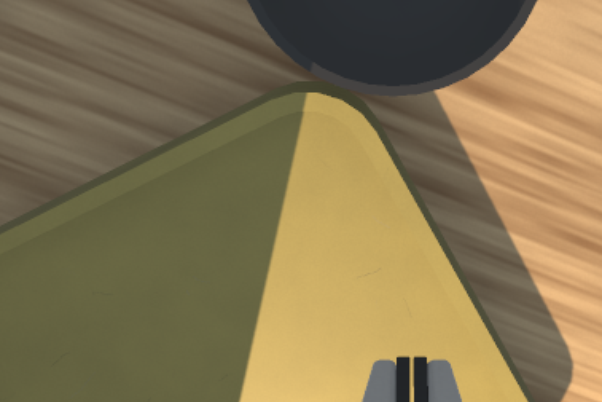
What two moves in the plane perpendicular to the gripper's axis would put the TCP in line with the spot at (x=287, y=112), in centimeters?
Translate 3.7 centimetres left and 1.0 centimetres up.
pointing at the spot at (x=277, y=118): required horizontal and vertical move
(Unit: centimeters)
Slide 4.1 centimetres left and 0.5 centimetres up.
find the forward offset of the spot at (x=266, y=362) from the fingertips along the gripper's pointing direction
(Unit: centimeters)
Roughly 12.7 centimetres.
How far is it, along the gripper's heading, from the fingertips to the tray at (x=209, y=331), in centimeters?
Around 12.7 centimetres forward.
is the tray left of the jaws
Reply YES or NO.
YES
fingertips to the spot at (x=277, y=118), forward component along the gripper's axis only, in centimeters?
12.5 centimetres more.
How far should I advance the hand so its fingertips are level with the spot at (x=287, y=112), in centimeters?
11.7 centimetres along the approach axis.
